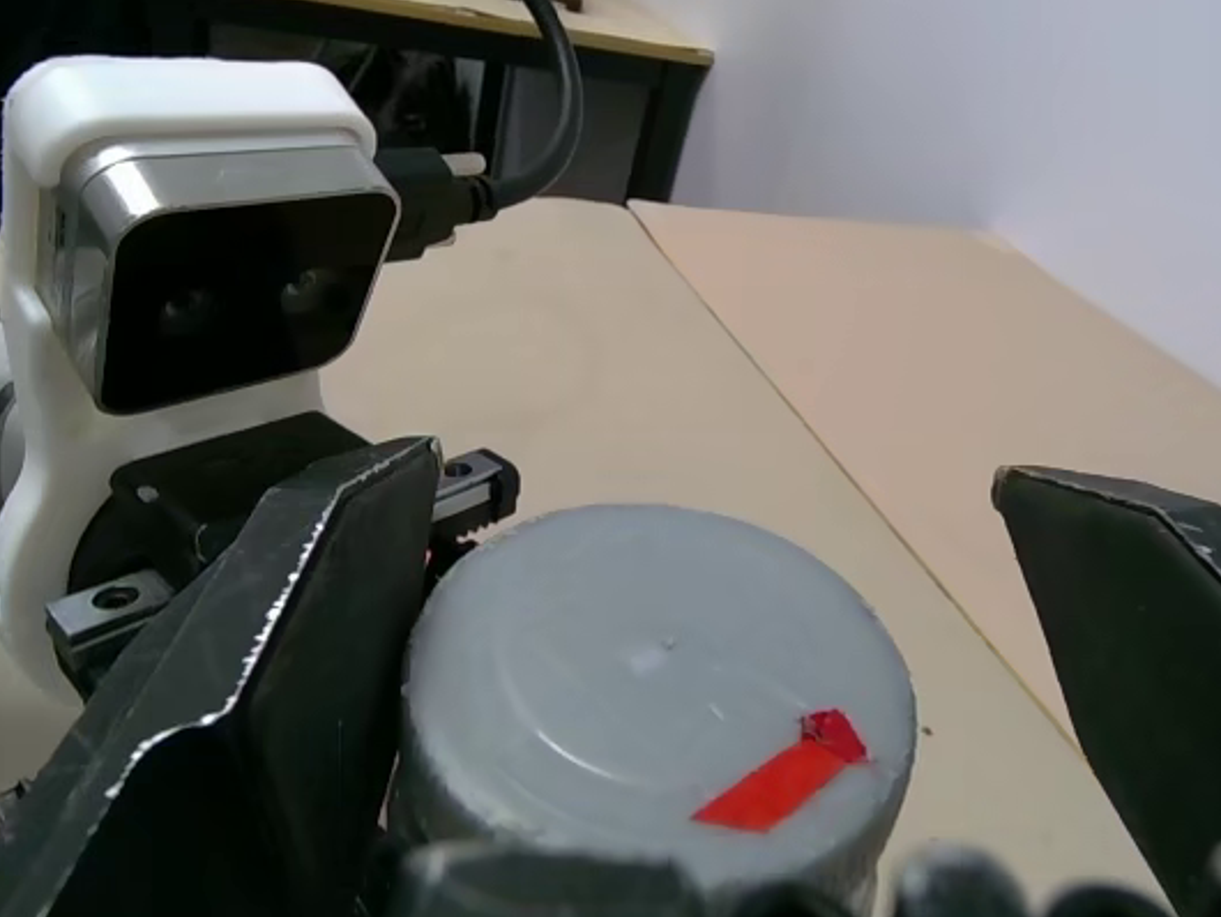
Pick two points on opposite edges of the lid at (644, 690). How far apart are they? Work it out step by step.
Physical span ≈ 4.3 cm
Edges: (408, 652), (915, 735)
Apparent span = √((915 - 408)² + (735 - 652)²) = 514 px
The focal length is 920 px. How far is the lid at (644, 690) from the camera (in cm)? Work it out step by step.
Distance from the camera = focal length × physical span / apparent span = 920 × 4.3 / 514 = 7.7 cm
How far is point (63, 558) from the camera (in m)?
0.145
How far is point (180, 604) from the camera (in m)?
0.064
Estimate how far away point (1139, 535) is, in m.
0.076
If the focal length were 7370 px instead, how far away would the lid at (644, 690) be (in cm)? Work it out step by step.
Distance from the camera = focal length × physical span / apparent span = 7370 × 4.3 / 514 = 61.7 cm
